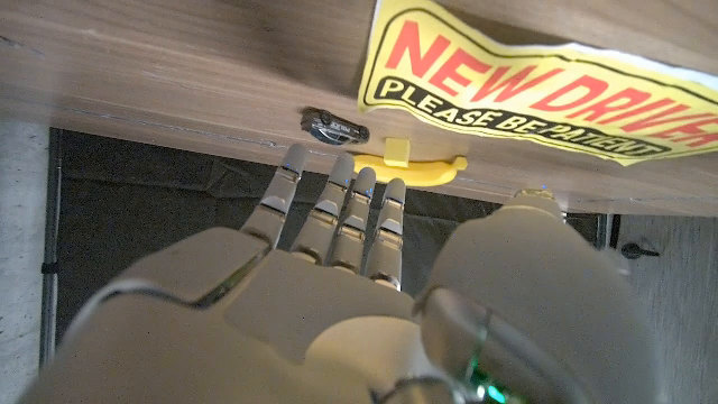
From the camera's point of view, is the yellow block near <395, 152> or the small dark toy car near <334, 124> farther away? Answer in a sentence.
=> Comparing the yellow block near <395, 152> and the small dark toy car near <334, 124>, the more distant object is the yellow block.
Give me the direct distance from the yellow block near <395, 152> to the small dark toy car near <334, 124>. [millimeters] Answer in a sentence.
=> The small dark toy car near <334, 124> lies at a distance from the yellow block near <395, 152> of about 82 millimeters.
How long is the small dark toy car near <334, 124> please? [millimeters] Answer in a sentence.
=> The estimated length of the small dark toy car near <334, 124> is 68 millimeters.
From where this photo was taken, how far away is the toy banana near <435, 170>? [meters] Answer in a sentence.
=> From the lens, the toy banana near <435, 170> is about 0.358 meters away.
